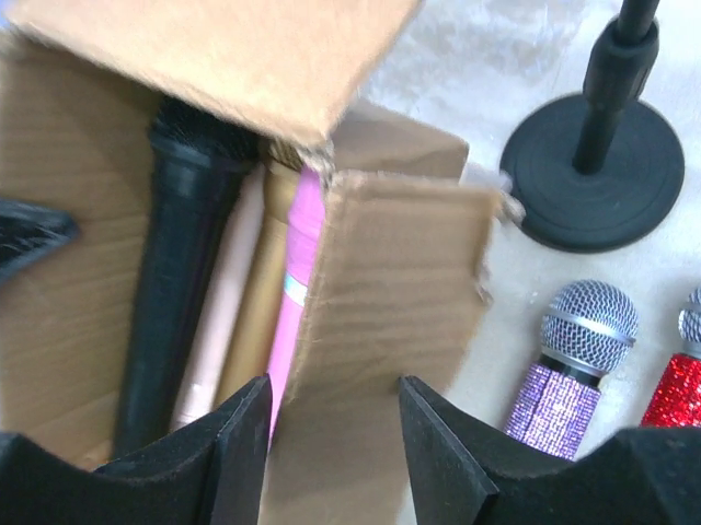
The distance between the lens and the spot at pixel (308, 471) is 149 millimetres.
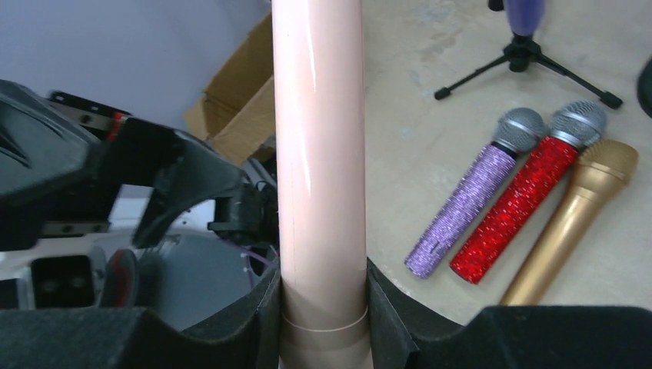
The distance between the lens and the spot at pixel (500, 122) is 396 millimetres.
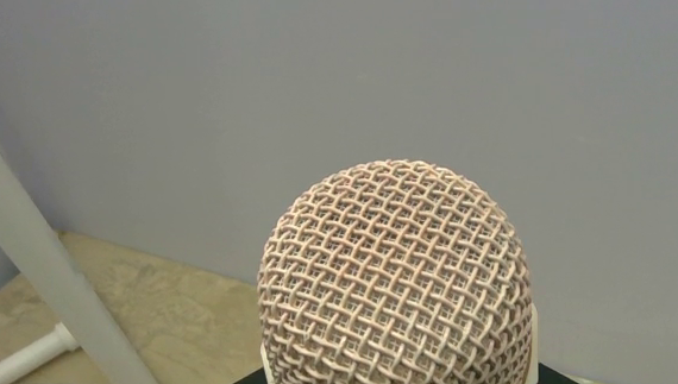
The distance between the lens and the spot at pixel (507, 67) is 353 millimetres.
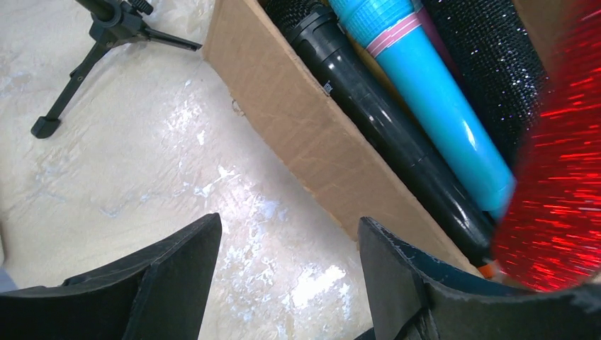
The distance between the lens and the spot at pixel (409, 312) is 78 millimetres.
